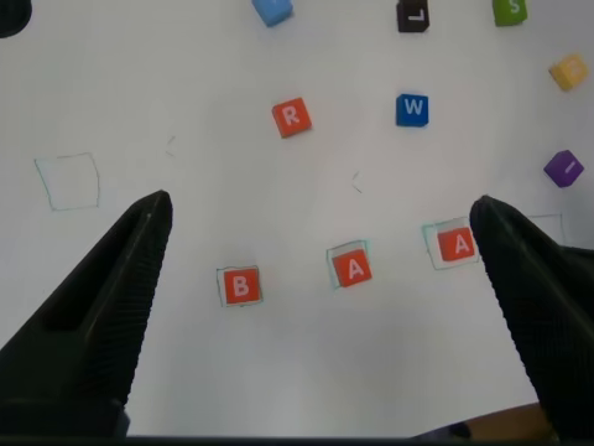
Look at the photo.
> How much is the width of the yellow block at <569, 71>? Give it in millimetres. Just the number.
36
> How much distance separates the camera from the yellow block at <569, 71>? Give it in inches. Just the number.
17.6
